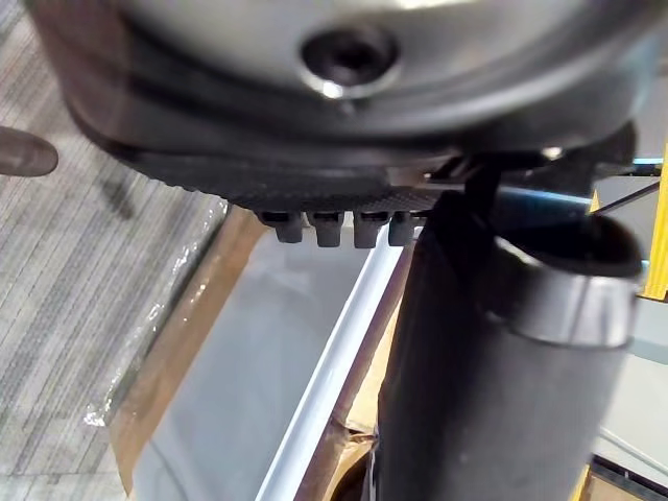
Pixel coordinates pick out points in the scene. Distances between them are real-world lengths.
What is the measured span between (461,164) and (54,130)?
0.726 metres

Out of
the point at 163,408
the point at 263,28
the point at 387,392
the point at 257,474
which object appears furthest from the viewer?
the point at 163,408

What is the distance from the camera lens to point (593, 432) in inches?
1.89

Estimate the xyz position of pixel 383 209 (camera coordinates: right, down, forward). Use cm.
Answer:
(1.1, -1.8, 9.8)

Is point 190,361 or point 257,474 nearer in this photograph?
point 257,474

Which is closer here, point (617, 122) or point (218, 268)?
point (617, 122)

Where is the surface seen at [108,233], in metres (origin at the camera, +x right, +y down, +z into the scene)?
(-0.458, -0.062, 0.594)

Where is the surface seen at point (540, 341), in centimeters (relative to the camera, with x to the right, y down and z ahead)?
(2.6, 1.0, 4.2)

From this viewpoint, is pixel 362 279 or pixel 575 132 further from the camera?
pixel 362 279

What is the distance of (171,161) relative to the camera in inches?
2.17

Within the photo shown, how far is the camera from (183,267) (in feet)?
2.298

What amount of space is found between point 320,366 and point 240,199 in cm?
26.3

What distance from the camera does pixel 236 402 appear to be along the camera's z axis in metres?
0.406

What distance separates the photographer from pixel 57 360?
1.892 ft

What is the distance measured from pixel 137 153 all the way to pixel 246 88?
2.7cm

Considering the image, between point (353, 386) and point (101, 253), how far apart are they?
22.44 inches

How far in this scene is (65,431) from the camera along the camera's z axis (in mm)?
606

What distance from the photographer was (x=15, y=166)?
0.476 meters

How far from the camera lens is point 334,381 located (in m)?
0.305

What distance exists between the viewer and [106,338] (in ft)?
2.052

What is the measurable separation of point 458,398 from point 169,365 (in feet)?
2.265

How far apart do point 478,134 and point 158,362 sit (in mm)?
762

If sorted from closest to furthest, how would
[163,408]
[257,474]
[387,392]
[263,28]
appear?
[263,28] < [387,392] < [257,474] < [163,408]
